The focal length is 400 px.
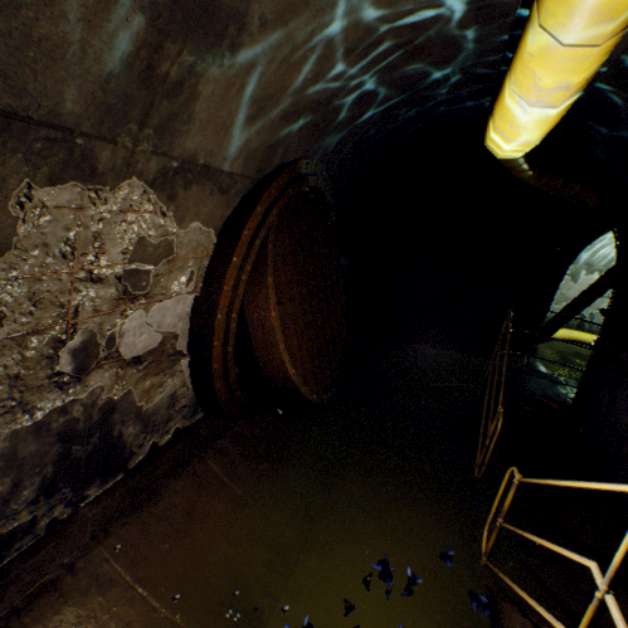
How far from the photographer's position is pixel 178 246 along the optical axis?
308 centimetres

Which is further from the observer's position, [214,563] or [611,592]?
[214,563]

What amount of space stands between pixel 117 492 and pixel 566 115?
5.95 metres

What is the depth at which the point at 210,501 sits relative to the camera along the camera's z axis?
12.8 feet

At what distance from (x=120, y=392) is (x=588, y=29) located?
11.2 ft

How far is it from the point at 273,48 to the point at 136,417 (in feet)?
9.37

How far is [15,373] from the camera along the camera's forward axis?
7.34 ft

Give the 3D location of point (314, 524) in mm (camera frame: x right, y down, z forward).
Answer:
(18, 2121, 4121)

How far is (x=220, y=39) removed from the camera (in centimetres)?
223

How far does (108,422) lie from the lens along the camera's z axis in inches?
120

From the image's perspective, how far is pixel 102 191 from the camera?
7.49 feet

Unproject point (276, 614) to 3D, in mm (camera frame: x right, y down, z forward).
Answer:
(-286, 2403, 3297)

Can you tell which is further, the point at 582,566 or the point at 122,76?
the point at 582,566

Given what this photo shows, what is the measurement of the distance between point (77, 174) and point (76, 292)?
0.67 metres

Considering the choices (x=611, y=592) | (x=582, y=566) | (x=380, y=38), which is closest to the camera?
(x=611, y=592)

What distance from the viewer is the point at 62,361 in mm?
2485

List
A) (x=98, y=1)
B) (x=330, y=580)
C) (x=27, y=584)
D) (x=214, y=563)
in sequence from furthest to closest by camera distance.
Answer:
(x=330, y=580) → (x=214, y=563) → (x=27, y=584) → (x=98, y=1)

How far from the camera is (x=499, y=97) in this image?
246 centimetres

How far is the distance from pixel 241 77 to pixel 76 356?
2009mm

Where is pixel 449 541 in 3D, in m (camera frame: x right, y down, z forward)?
(1.51, 2.51, 4.37)

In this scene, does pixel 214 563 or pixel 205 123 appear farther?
pixel 214 563

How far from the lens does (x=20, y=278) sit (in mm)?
2072

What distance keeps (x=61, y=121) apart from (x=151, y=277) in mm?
1208
